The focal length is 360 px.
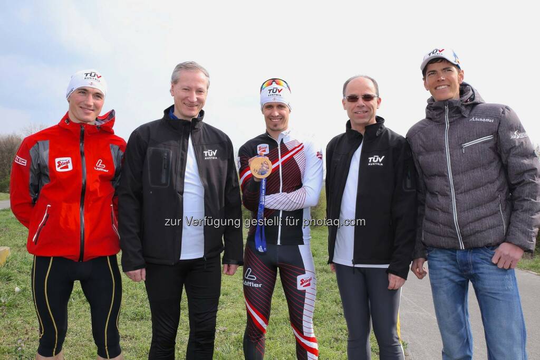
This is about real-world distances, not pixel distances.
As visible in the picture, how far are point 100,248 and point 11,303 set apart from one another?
383 cm

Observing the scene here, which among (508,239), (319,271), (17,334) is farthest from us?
(319,271)

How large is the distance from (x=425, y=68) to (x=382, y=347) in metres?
2.25

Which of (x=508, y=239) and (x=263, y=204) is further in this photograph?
(x=263, y=204)

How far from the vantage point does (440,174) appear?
8.98 feet

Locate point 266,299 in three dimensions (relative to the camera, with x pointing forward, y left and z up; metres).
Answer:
(3.16, 0.03, -1.04)

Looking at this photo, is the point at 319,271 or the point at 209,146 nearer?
the point at 209,146

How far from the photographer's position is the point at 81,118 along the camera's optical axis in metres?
2.98

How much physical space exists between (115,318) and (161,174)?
1.18 metres

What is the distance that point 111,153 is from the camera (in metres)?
3.02

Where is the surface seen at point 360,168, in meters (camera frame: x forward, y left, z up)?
(2.99, -0.75, 0.10)

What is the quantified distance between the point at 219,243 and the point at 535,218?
7.65ft

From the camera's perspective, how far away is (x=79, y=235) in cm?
275

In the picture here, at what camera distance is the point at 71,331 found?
474cm

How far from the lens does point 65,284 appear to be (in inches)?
111

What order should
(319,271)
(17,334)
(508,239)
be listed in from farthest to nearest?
(319,271)
(17,334)
(508,239)

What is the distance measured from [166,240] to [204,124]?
107cm

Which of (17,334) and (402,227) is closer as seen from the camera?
(402,227)

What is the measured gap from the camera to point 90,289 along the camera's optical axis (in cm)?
283

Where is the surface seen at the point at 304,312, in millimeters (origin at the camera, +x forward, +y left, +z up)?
(3100, -291, -1130)

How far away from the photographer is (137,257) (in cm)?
279

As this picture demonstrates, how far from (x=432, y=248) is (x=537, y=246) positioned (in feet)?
31.4

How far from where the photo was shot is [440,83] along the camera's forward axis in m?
2.88
